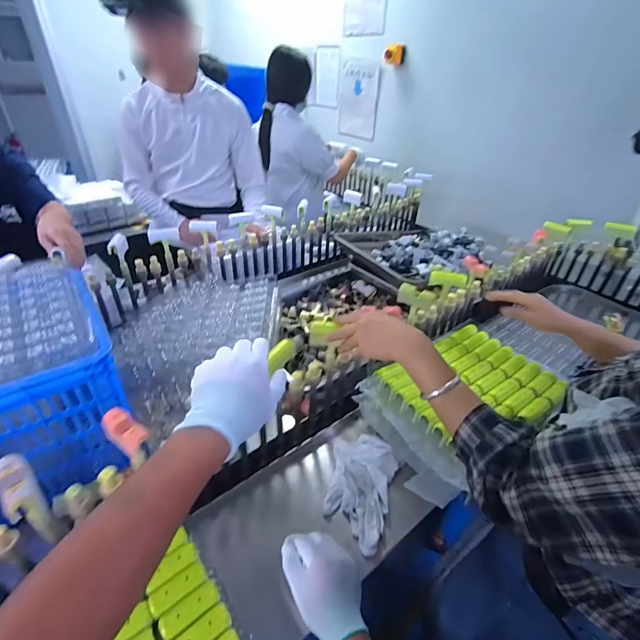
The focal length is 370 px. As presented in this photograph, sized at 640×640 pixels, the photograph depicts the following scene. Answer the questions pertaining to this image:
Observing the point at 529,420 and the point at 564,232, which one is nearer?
the point at 529,420

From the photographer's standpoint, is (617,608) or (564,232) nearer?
(617,608)

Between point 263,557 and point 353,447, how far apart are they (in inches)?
9.83

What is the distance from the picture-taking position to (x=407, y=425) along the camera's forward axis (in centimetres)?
69.6

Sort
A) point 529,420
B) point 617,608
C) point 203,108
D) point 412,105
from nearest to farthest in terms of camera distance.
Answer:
point 617,608 → point 529,420 → point 203,108 → point 412,105

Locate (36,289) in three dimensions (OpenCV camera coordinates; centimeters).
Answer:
(-51.5, -5.5, 66.5)

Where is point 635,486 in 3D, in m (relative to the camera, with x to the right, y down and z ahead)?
(0.289, 0.152, 0.335)

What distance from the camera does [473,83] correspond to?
1788 mm

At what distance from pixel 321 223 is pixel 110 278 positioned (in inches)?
28.74

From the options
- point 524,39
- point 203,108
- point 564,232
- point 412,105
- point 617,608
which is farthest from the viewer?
point 412,105

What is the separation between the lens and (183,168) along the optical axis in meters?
1.366

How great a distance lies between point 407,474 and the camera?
68.8cm

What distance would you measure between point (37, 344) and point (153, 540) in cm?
41.5

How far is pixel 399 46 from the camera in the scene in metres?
1.872

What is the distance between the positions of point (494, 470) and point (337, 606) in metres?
0.280

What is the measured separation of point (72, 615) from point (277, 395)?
26.7 cm

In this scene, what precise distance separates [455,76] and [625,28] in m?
0.715

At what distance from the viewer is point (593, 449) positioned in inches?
14.68

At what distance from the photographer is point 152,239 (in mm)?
1001

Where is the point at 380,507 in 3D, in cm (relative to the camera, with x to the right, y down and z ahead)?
(10.5, 32.5, 63.5)

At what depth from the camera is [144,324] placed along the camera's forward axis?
0.806 metres

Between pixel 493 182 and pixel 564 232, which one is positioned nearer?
pixel 564 232

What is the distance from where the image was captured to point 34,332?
586 mm
